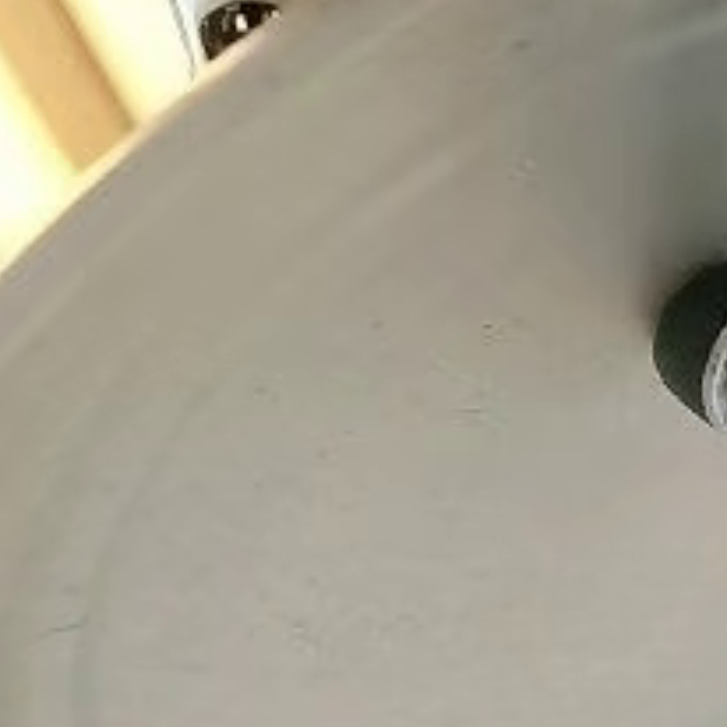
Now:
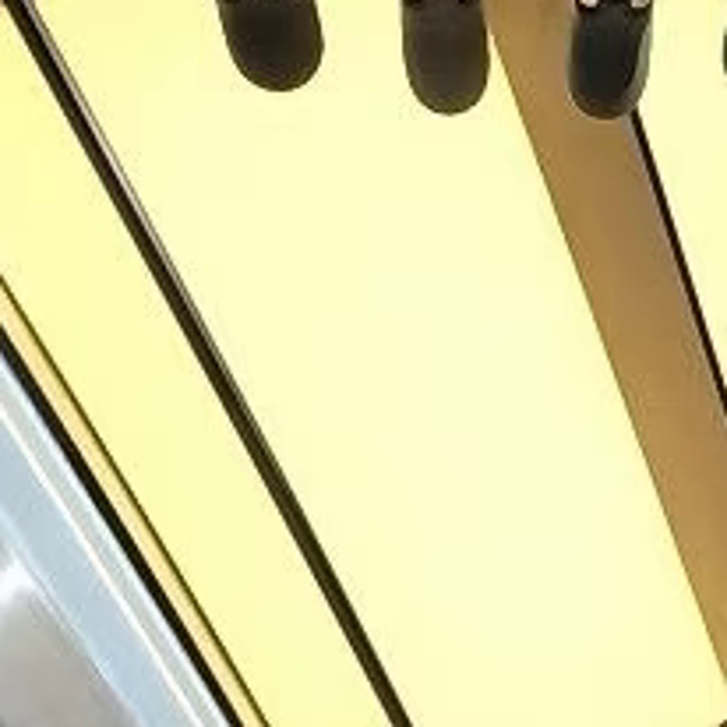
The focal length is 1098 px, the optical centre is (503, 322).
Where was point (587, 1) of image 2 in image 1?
moved
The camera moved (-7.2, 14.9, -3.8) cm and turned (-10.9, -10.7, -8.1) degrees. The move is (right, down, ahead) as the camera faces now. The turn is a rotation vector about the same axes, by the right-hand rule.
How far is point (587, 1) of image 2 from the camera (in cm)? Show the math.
Same point in image 1: it moved, so can't triangulate
Estimated depth ≈ 16.8 cm
